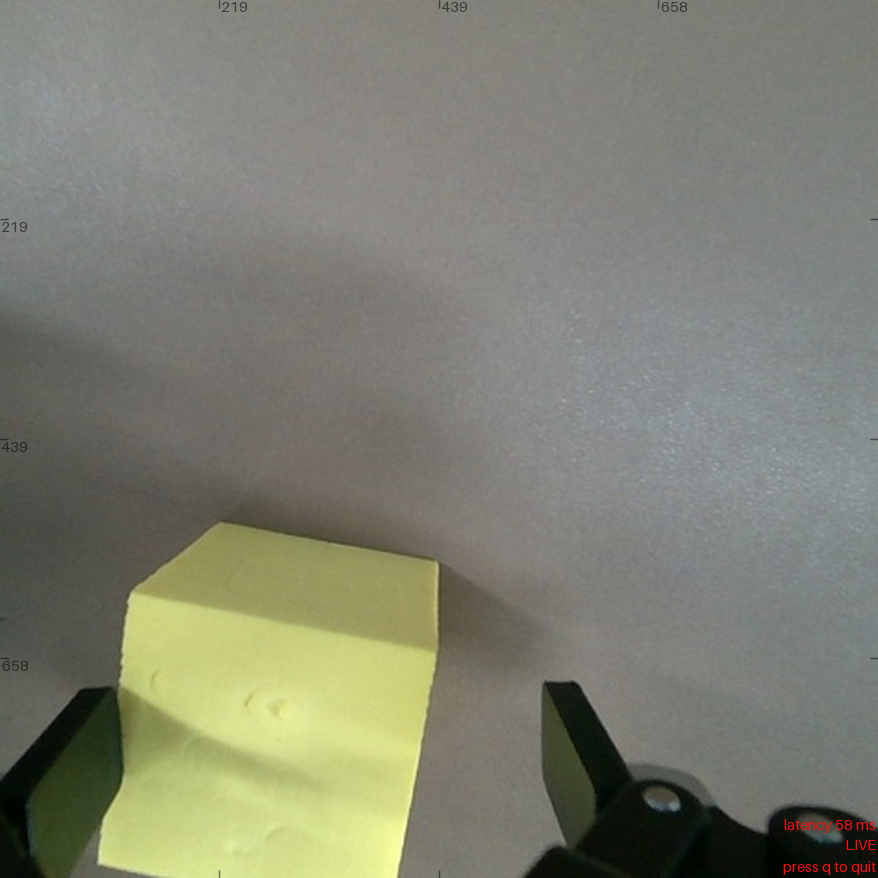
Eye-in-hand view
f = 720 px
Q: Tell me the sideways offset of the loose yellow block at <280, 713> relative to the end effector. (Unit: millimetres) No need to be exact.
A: left by 8 mm
